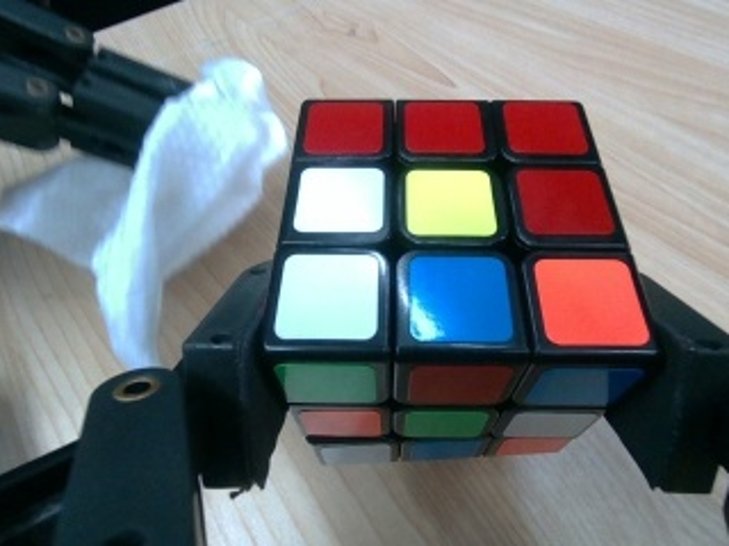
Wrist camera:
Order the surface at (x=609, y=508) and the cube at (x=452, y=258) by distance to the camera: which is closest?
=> the cube at (x=452, y=258)
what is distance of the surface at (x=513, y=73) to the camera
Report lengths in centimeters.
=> 26.6 cm
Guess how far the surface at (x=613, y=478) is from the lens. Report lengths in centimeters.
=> 13.4 cm
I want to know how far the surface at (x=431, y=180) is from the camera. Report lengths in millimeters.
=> 80 mm
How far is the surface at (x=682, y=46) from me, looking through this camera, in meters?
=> 0.263 m
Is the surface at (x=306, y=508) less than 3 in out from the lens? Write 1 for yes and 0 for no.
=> 0
